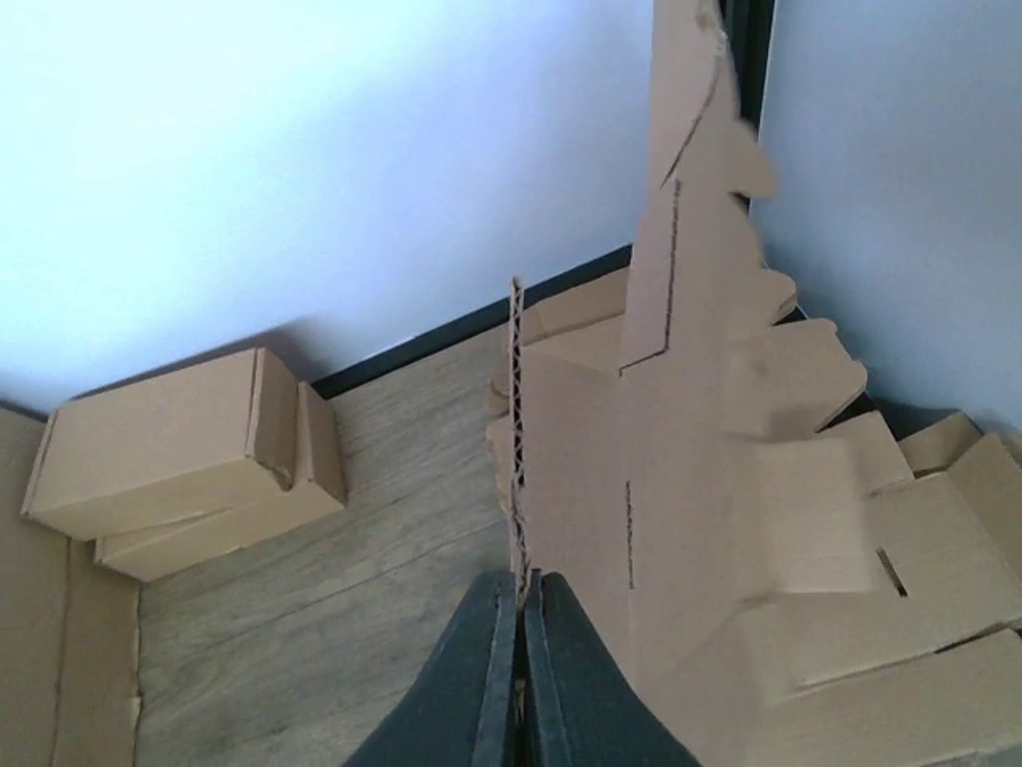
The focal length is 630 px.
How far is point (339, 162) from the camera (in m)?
0.415
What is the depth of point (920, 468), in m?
0.380
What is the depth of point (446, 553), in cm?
45.5
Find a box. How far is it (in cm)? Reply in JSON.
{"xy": [176, 446], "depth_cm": 43.0}
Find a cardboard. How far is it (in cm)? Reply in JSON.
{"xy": [931, 448], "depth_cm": 38.3}
